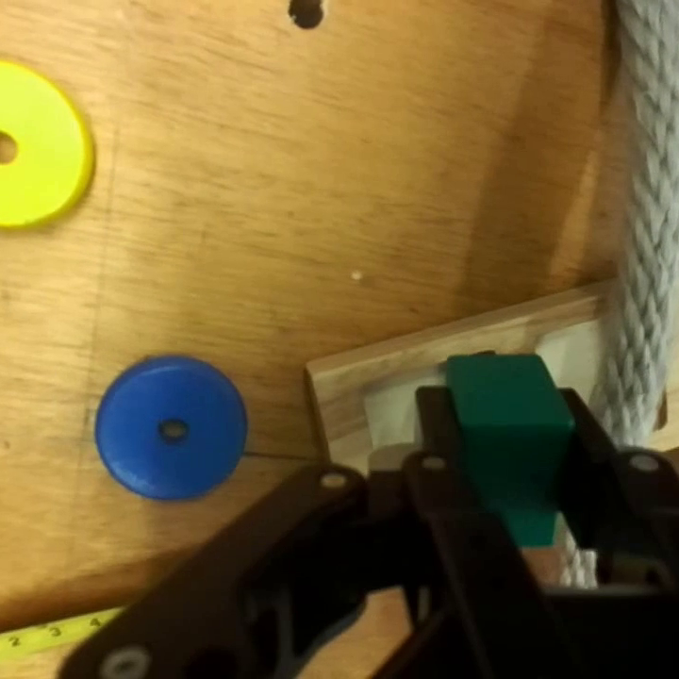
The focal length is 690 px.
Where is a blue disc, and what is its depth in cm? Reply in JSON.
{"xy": [172, 411], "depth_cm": 17.3}
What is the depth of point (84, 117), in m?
0.160
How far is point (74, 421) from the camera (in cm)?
17.6
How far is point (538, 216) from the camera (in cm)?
19.3
